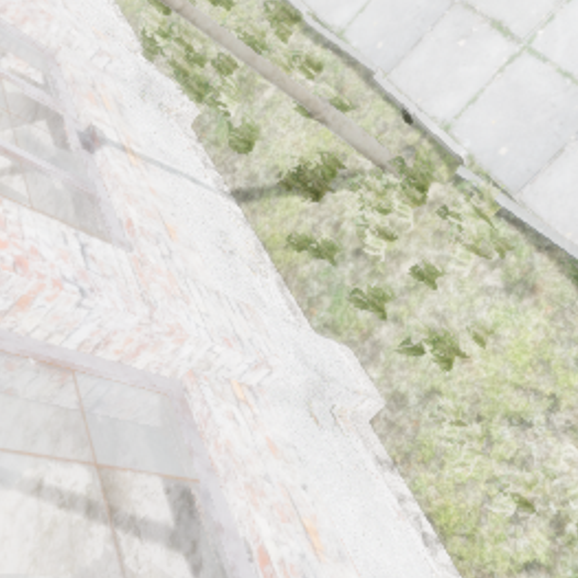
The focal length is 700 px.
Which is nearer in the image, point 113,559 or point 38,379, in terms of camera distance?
point 38,379

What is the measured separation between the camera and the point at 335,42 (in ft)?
23.0

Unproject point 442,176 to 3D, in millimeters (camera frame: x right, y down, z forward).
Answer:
(1269, -950, 5664)

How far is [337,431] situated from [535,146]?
2.65m

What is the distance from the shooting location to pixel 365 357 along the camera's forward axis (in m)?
5.85

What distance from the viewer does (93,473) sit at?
18.6 feet

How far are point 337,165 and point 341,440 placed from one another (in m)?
2.67

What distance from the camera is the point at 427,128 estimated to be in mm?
5932

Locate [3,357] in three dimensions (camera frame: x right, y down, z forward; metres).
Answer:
(-1.41, 0.30, 3.61)

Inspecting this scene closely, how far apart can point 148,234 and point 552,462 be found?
10.4ft

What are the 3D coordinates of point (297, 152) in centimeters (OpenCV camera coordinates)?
(10, -144, 708)

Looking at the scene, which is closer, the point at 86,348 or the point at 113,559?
the point at 86,348

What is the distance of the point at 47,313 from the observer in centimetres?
353

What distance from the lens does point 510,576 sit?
470cm

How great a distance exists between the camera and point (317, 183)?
6540 millimetres

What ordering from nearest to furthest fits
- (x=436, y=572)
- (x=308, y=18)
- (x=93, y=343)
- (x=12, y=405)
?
(x=93, y=343) < (x=436, y=572) < (x=12, y=405) < (x=308, y=18)

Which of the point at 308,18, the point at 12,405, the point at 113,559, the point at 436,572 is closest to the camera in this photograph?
the point at 436,572

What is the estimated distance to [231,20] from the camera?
8.60 m

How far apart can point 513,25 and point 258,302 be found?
324 centimetres

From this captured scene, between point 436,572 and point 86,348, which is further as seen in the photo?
point 436,572

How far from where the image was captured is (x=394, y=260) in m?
5.93

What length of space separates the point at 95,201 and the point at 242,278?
137 cm

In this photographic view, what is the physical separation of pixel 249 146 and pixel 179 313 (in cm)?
373
